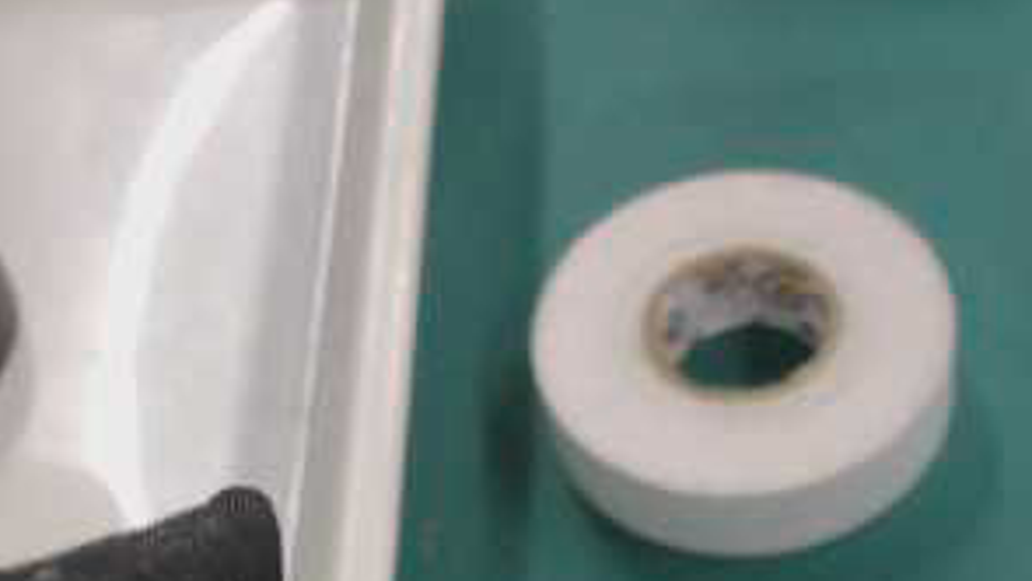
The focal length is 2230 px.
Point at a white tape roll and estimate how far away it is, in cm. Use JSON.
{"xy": [718, 470], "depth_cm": 38.0}
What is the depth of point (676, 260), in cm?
41.1
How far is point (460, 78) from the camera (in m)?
0.473
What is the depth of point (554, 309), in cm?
40.6
